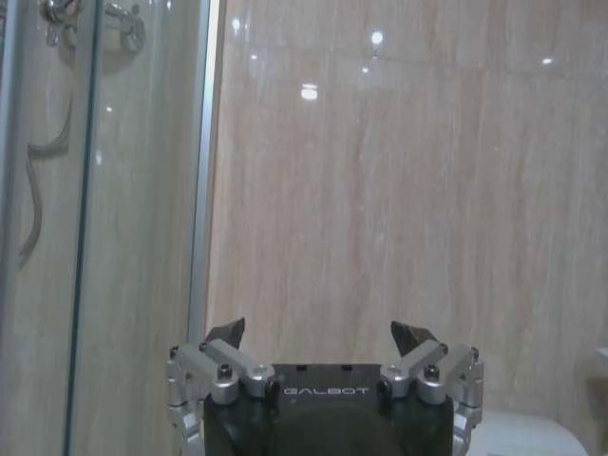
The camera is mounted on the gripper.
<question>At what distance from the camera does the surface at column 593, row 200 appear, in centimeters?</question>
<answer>~74.2 centimeters.</answer>
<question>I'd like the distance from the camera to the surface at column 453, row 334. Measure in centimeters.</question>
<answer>~74.3 centimeters.</answer>
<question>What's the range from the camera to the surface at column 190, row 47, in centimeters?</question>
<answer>~69.8 centimeters.</answer>
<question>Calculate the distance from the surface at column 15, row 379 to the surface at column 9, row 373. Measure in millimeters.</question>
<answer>~21 millimeters.</answer>
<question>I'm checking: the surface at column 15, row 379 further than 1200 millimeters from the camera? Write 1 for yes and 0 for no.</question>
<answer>0</answer>
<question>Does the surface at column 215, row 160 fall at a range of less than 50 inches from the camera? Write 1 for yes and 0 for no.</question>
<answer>1</answer>
